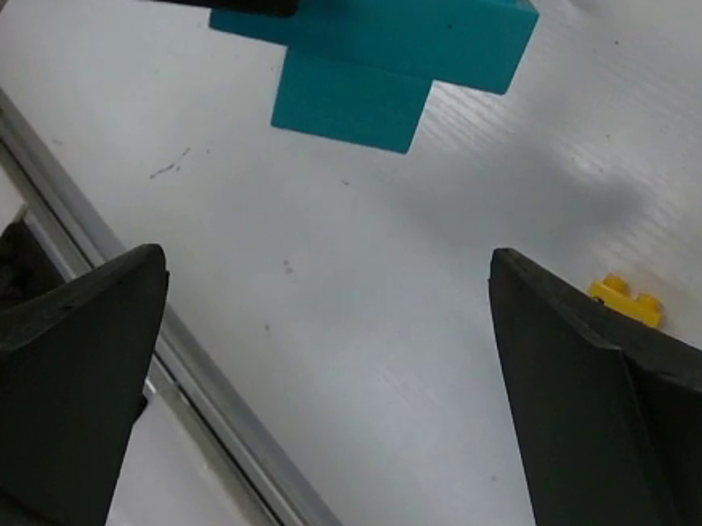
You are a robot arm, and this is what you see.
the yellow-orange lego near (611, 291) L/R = Right.
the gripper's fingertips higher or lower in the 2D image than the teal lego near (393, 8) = Lower.
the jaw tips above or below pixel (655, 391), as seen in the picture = Above.
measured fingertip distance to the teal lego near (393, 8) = 6.1 cm.
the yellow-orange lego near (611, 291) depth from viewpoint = 28.2 cm.
